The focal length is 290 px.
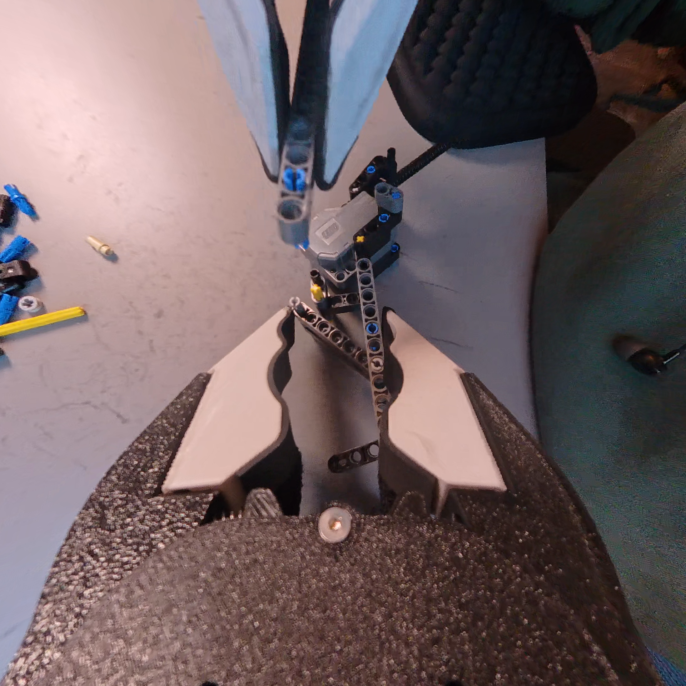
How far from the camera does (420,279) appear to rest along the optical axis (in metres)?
0.196

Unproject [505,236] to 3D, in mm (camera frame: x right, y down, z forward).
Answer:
(122, -80, 216)

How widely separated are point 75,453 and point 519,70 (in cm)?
37.8

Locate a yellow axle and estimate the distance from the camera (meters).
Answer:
[40, 319], 0.142 meters

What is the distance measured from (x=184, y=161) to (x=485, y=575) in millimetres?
229

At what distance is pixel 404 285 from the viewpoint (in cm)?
19.2

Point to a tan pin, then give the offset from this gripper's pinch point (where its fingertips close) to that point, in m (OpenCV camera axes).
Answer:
(98, 245), offset (-0.129, -0.037, -0.001)

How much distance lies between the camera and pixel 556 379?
0.186 metres

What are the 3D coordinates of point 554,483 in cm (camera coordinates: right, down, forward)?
(4.6, 3.1, 6.3)

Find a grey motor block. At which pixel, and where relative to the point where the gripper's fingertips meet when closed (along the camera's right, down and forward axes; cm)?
(334,234), offset (-0.5, -4.4, 0.1)

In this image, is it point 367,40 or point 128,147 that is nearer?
point 367,40

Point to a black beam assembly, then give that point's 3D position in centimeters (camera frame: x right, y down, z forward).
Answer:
[371,334], at (1.3, -0.4, 13.2)

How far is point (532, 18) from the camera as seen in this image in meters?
0.231

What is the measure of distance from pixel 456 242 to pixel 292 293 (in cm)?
12.4

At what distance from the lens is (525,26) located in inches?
8.97

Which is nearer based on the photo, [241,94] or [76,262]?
[241,94]

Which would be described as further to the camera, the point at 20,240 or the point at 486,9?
the point at 486,9

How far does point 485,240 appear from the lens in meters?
0.211

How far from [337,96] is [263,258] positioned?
12.0 centimetres

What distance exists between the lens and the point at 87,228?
0.157 metres

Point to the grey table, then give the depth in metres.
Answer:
(130, 148), 0.169 metres

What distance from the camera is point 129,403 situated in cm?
14.8
